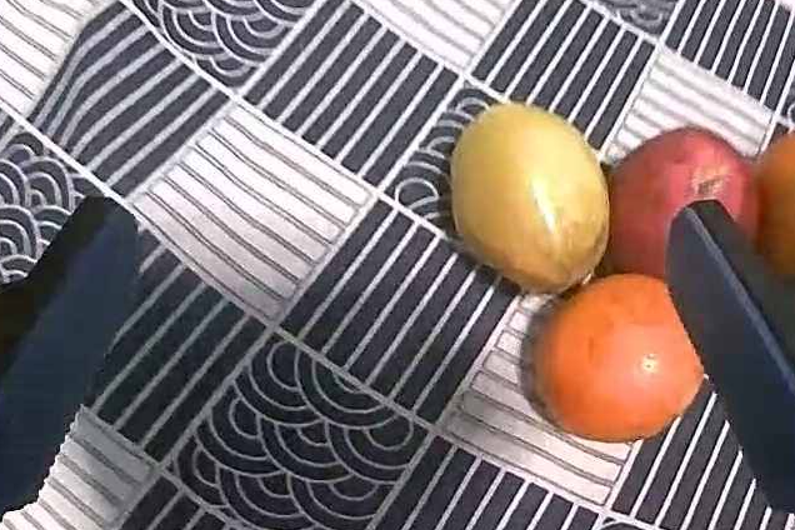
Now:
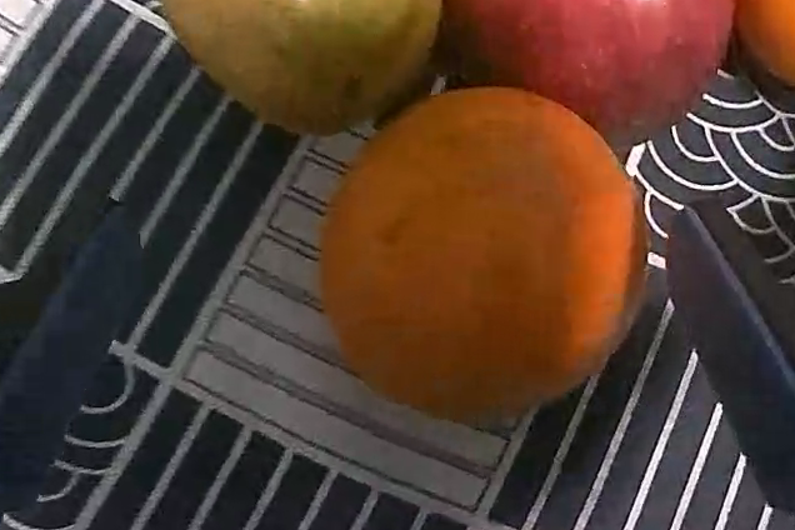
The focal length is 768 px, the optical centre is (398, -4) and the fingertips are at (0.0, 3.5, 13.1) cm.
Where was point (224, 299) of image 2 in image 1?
[469, 385]
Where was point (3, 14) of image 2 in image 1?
[333, 214]
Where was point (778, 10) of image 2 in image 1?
[784, 239]
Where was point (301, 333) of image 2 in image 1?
[511, 405]
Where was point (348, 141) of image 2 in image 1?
[542, 300]
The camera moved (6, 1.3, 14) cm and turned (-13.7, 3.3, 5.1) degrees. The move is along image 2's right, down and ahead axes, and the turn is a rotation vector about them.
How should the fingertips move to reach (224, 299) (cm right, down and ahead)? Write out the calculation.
In image 1: (469, 385)
Lens distortion: too large to triangulate
Estimated depth ≈ 15.9 cm
Right of the camera ≈ -3.9 cm
Down from the camera ≈ 6.8 cm
From the fingertips = (right, down, depth) - fingertips = (-3.9, 6.8, 15.9) - (0.0, 3.5, 13.1) = (-3.9, 3.3, 2.8) cm
Between the fingers? no
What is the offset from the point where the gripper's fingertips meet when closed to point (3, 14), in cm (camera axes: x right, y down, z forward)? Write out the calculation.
In image 1: (333, 214)
Lens distortion: too large to triangulate
Estimated depth ≈ 17.6 cm
Right of the camera ≈ -10.0 cm
Down from the camera ≈ 0.4 cm
From the fingertips = (right, down, depth) - fingertips = (-10.0, 0.4, 17.6) - (0.0, 3.5, 13.1) = (-10.0, -3.1, 4.5) cm
Between the fingers? no
